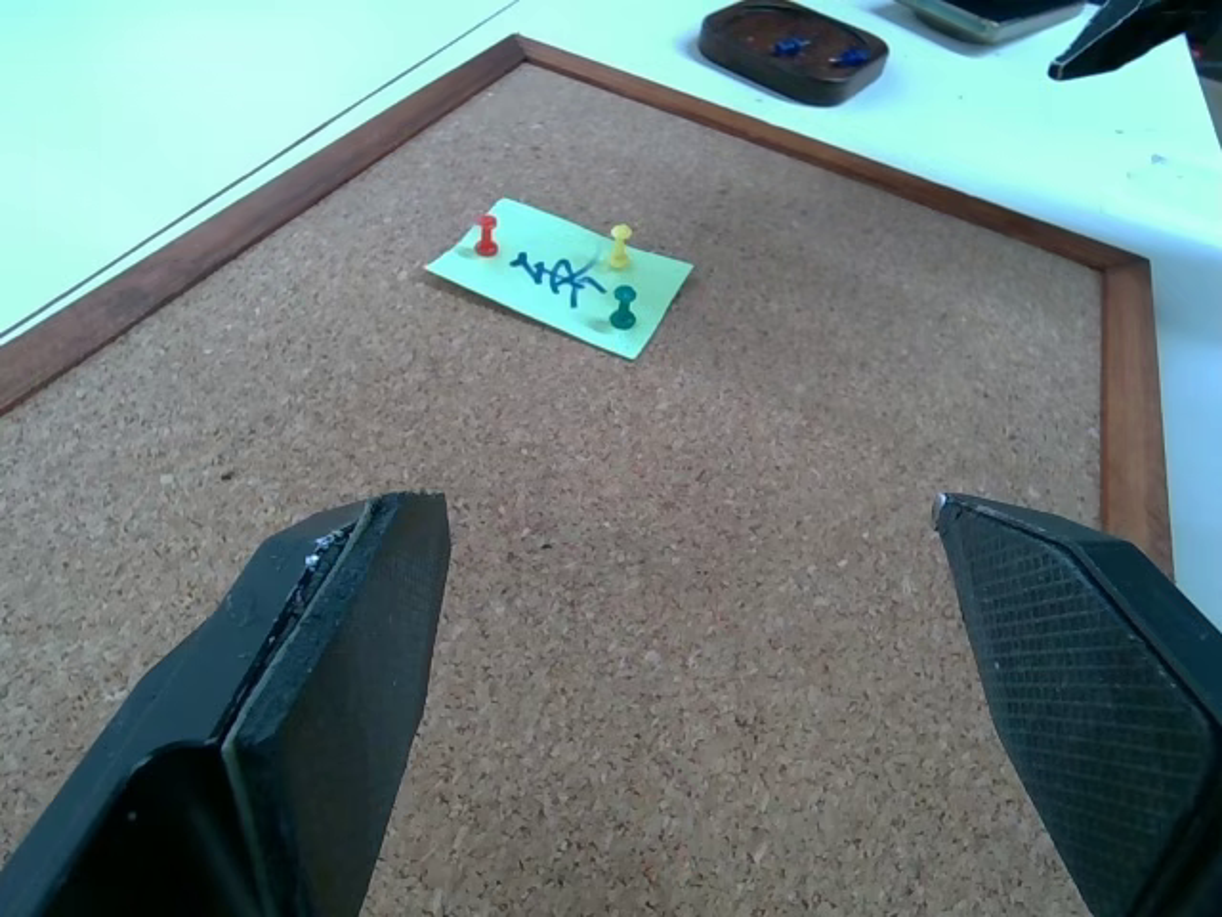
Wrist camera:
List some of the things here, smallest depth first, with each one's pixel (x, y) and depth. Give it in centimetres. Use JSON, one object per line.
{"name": "cork board", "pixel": [703, 646], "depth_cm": 16.9}
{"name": "green push pin", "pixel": [625, 295], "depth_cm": 22.5}
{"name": "green paper note", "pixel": [550, 270], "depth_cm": 24.7}
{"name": "dark wooden tray", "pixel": [797, 52], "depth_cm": 37.9}
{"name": "blue push pin", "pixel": [791, 46], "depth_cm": 38.2}

